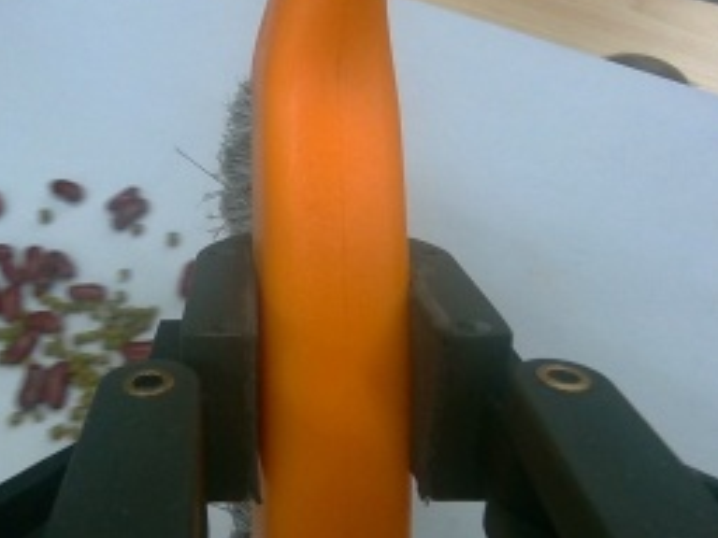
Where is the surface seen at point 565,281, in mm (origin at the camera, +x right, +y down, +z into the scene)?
(76, 5, 241)

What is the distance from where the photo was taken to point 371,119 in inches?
3.01

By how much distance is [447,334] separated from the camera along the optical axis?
2.91 inches

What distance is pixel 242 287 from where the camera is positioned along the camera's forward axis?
8.1cm

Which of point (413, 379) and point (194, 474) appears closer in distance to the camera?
point (194, 474)

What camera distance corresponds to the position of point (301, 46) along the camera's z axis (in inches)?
2.98

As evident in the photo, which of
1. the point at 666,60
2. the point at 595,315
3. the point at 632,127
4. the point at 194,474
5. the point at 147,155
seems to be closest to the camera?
the point at 194,474

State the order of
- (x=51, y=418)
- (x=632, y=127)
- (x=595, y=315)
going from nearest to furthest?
(x=51, y=418), (x=595, y=315), (x=632, y=127)

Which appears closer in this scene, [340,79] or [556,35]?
[340,79]

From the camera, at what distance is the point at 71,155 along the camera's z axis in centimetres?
26.3

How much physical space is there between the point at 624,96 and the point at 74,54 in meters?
0.268

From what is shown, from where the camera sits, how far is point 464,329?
7.6 centimetres

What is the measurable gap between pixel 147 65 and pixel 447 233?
173mm

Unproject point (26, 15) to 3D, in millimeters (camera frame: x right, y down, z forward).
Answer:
(-182, -140, 317)

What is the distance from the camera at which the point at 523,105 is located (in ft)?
0.963

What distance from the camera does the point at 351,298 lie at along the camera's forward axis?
0.245 feet

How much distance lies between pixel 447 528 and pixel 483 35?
239 mm

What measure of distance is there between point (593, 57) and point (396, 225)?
0.910ft

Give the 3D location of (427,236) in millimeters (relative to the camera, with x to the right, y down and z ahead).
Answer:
(26, -13, 249)

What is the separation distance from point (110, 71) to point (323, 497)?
0.279 meters

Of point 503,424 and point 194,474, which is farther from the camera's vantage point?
point 503,424

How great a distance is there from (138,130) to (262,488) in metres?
0.233

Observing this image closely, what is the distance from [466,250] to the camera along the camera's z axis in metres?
0.246
